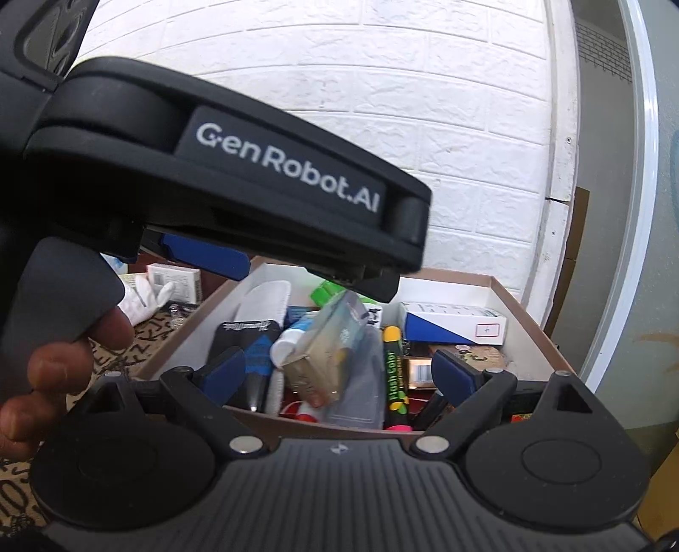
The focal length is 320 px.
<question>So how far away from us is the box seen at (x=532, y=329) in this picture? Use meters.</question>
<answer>Approximately 0.250 m</answer>
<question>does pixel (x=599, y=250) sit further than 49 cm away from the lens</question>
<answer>Yes</answer>
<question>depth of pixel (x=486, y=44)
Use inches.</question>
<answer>Approximately 12.7 in</answer>
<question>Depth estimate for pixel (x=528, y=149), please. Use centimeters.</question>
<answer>Approximately 36.0 cm</answer>
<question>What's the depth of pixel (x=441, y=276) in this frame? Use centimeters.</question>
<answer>Approximately 37.0 cm</answer>
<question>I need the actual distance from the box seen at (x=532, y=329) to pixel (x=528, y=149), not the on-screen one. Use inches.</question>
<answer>Approximately 10.5 in</answer>
